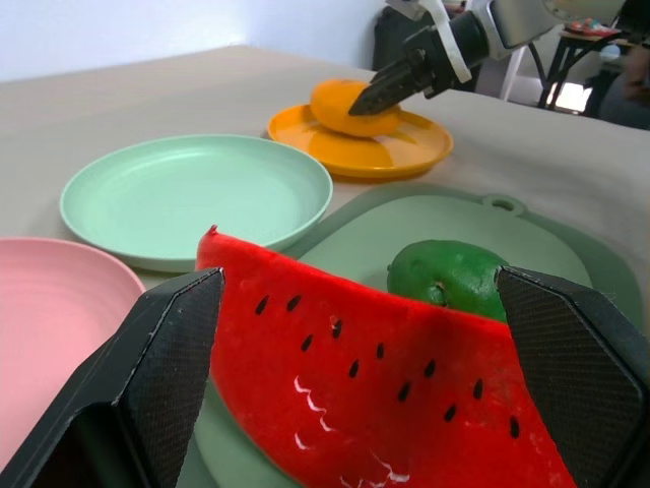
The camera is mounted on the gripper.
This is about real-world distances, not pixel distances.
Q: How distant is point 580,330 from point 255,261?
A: 10.3 cm
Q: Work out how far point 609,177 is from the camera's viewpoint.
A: 40.9 cm
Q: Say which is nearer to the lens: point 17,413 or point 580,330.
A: point 580,330
